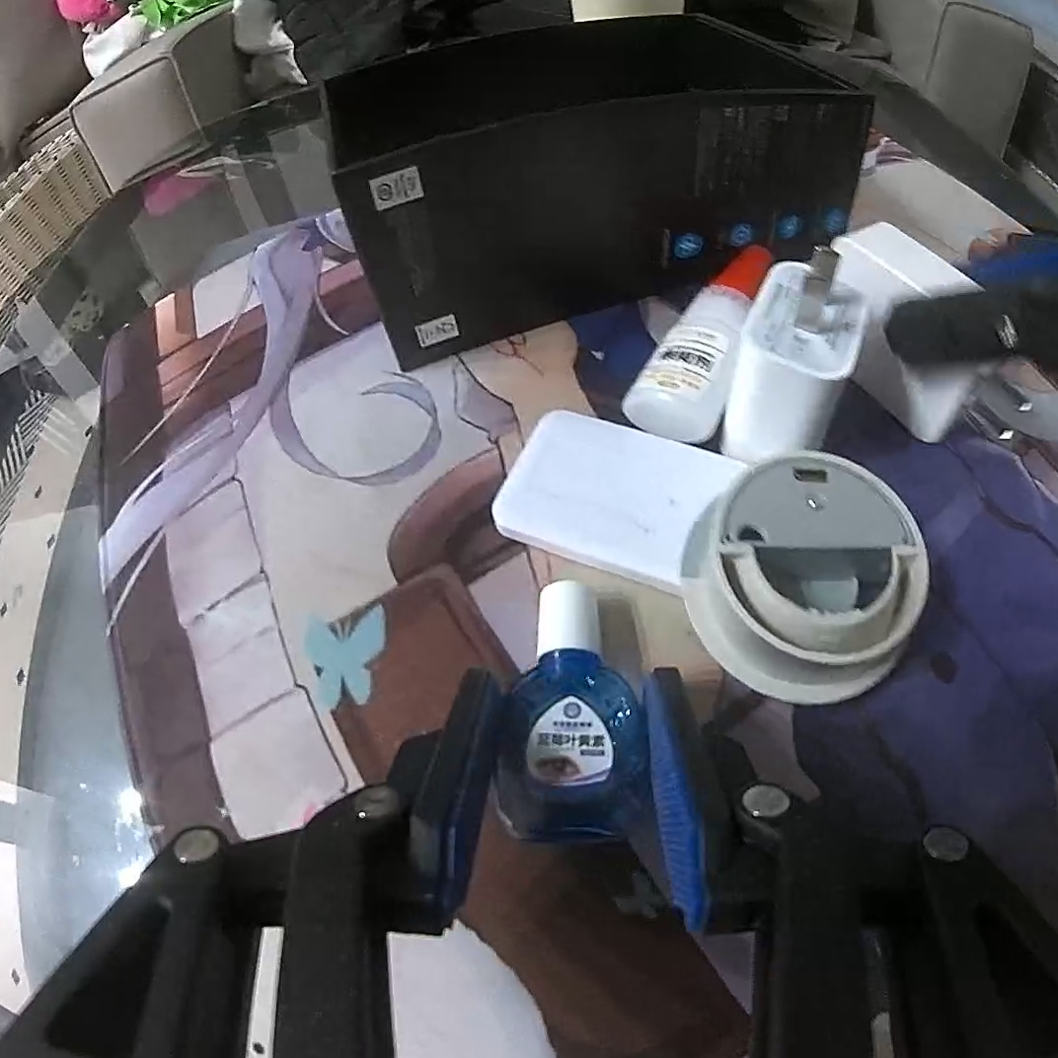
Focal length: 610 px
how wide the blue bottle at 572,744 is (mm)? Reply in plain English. The width of the blue bottle at 572,744 is 25 millimeters.
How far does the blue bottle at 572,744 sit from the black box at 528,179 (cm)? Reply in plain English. The distance of the black box at 528,179 from the blue bottle at 572,744 is about 13.8 centimeters.
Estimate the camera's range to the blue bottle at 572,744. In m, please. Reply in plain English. The blue bottle at 572,744 appears at a camera distance of 0.105 meters.
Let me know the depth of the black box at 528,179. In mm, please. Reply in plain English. The camera is separated from the black box at 528,179 by 142 millimeters.
